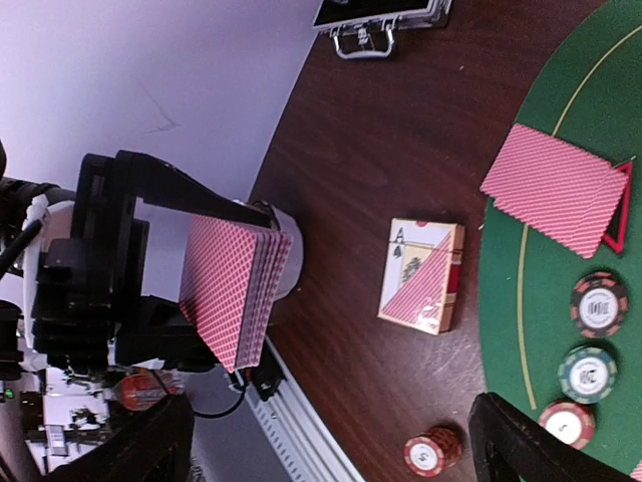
Now find how far the point at 454,296 is from the point at 486,357. Report lengths in inches.
Answer: 2.3 in
Does the camera see the point at 486,357 at a greater distance than the point at 251,382? Return a boolean.
Answer: false
How much further from the lens than the point at 520,142 is the point at 417,206 in inches?
Answer: 3.1 in
